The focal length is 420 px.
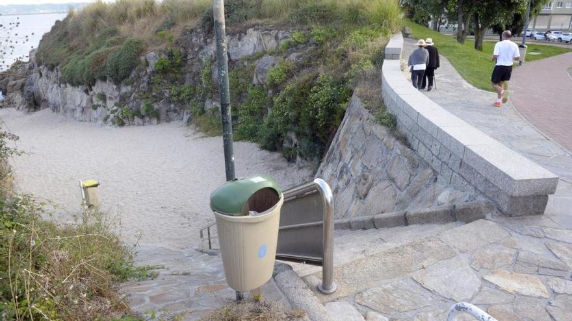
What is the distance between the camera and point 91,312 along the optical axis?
9.32 ft

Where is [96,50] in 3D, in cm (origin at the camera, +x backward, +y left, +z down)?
(-2367, 1061, -615)

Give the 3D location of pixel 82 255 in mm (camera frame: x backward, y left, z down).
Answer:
(-3744, 1804, 846)

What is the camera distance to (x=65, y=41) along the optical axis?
2833 centimetres

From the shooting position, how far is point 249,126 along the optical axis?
16.0m

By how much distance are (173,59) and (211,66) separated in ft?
8.74

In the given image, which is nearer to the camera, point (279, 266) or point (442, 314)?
point (442, 314)

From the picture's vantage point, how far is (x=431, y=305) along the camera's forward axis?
313 cm

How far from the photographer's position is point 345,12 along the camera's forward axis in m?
16.0

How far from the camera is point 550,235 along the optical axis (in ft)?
12.6

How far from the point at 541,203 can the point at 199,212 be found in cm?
847

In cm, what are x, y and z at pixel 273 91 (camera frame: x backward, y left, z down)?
(-1530, 44, -249)

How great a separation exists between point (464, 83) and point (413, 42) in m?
5.95

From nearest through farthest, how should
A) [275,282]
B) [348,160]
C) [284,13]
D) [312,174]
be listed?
[275,282] → [348,160] → [312,174] → [284,13]

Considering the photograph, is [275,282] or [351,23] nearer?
[275,282]

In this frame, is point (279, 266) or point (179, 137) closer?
point (279, 266)

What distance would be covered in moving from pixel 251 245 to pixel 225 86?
369 centimetres

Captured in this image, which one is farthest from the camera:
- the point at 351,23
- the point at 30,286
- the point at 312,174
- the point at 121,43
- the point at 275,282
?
the point at 121,43

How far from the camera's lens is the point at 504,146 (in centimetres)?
466

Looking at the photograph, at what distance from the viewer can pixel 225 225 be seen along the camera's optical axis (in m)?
2.80

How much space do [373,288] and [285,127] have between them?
32.1ft

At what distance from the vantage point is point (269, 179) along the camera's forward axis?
116 inches

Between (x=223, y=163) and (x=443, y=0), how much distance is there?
47.0 ft
